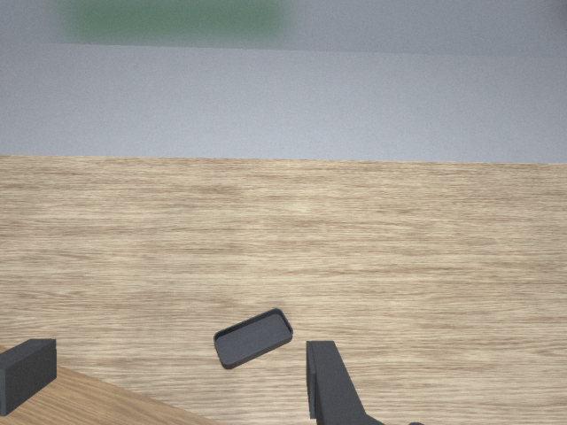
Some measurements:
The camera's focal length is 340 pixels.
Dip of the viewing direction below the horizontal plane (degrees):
39
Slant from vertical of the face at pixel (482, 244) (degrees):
90
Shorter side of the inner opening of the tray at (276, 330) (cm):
3.7
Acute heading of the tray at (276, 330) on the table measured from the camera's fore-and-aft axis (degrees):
61
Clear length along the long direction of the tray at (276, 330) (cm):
7.8
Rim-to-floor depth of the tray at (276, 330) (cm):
0.9
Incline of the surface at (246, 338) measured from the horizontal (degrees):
0
